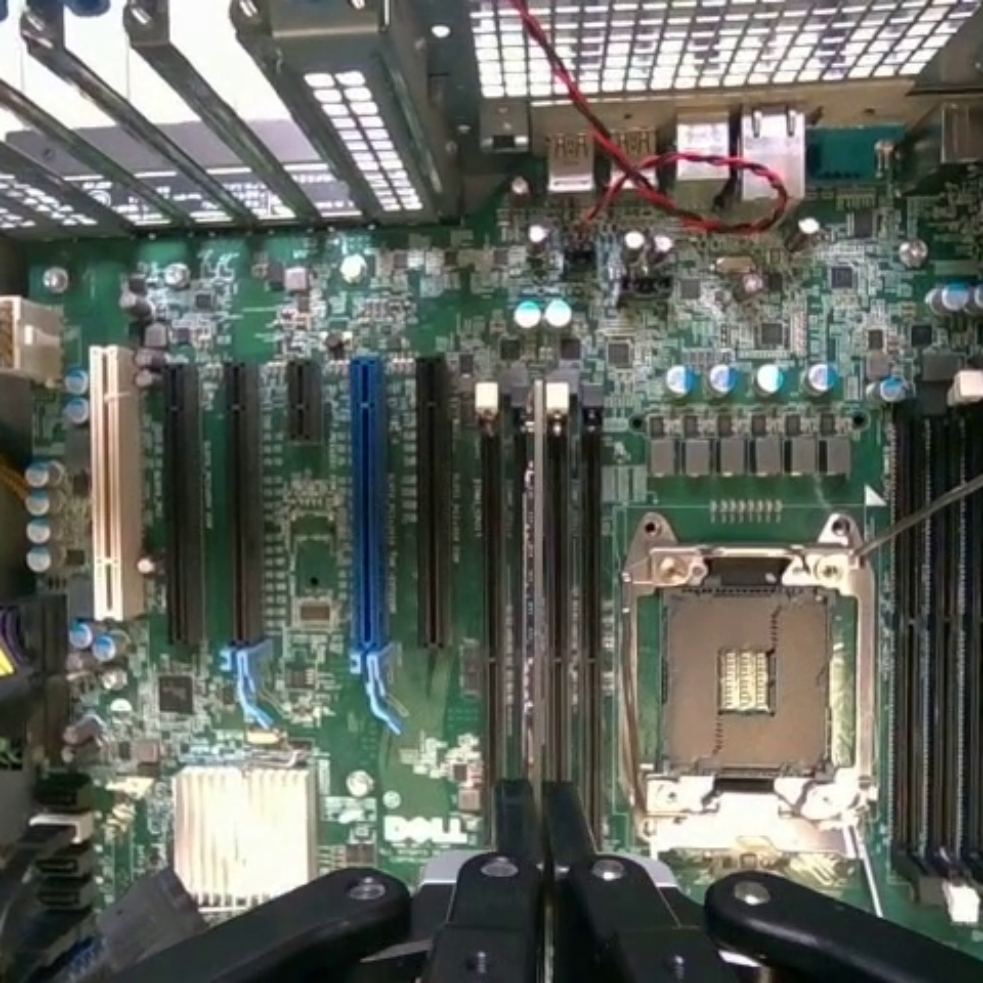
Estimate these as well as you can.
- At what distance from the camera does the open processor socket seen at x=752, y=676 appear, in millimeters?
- 248 millimeters
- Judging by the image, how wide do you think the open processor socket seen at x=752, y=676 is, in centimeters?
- 7.8 centimeters
